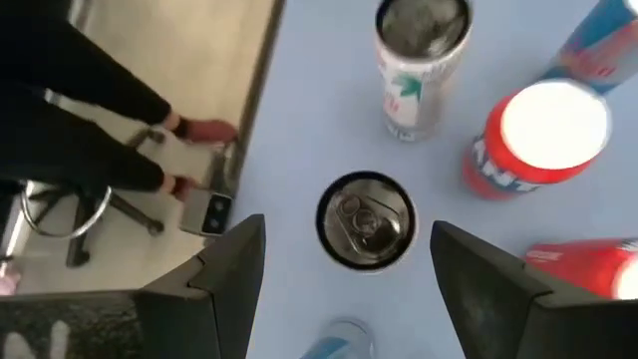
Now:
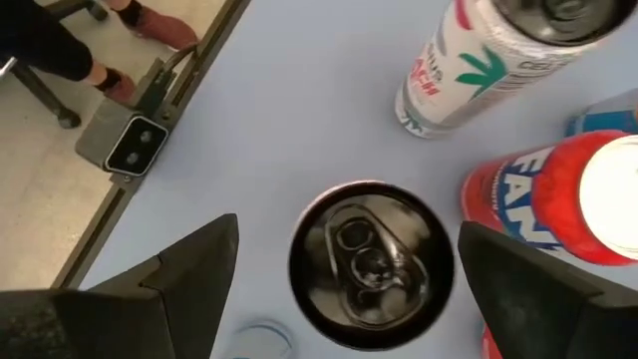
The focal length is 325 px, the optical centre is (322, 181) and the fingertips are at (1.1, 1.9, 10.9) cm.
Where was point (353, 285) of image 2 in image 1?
[358, 236]
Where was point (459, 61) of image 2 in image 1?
[393, 85]
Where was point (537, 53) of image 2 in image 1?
[427, 66]
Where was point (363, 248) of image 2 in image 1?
[357, 212]
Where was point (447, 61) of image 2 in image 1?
[390, 87]
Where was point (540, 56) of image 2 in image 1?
[431, 66]
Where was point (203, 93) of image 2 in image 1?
[249, 165]
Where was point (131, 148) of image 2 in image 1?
[212, 216]
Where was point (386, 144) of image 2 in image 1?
[389, 154]
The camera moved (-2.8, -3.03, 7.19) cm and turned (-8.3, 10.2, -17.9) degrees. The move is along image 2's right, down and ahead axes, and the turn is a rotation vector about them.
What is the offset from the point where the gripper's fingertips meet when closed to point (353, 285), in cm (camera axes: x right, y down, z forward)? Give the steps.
Same point in image 1: (358, 236)
Lens distortion: small
Without the rotation = (358, 236) rotated by (8.3, -10.2, 17.9) degrees = (290, 188)
Parallax in y = 188 − 285 = -97 px
Pixels from centre = 188 − 181 = 7 px
Depth = (focal length × move down − pixels from centre × move ahead) / parallax = (325 × (-3.03) − 7 × 7.19) / (-97) = (-984.75 − 50.33) / (-97) = -1035.08 / (-97) = 10.7 cm
Right of the camera = (x − centre x) × depth / focal length = (353 − 322) × 10.7 / 325 = 1.0 cm
Down from the camera = (y − centre y) × depth / focal length = (285 − 181) × 10.7 / 325 = 3.4 cm
From the fingertips = (right, down, depth) − fingertips = (1.0, 3.4, 10.7) − (1.1, 1.9, 10.9) = (-0.1, 1.5, -0.2) cm
If I closed now, would that point be between the fingertips? maybe
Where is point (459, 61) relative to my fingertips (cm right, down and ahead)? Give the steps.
Same point in image 1: (393, 85)
Lens distortion: small
Without the rotation = (393, 85) rotated by (8.3, -10.2, 17.9) degrees = (371, 54)
Parallax in x = 371 − 459 = -88 px
Pixels from centre = 371 − 322 = 49 px
Depth = (focal length × move right − pixels from centre × move ahead) / parallax = (325 × (-2.8) − 49 × 7.19) / (-88) = (-910 − 352.31) / (-88) = -1262.31 / (-88) = 14.3 cm
Right of the camera = (x − centre x) × depth / focal length = (459 − 322) × 14.3 / 325 = 6.0 cm
Down from the camera = (y − centre y) × depth / focal length = (61 − 181) × 14.3 / 325 = -5.3 cm
From the fingertips = (right, down, depth) − fingertips = (6.0, -5.3, 14.3) − (1.1, 1.9, 10.9) = (4.9, -7.2, 3.4) cm
If I closed now, would that point be between the fingertips? no
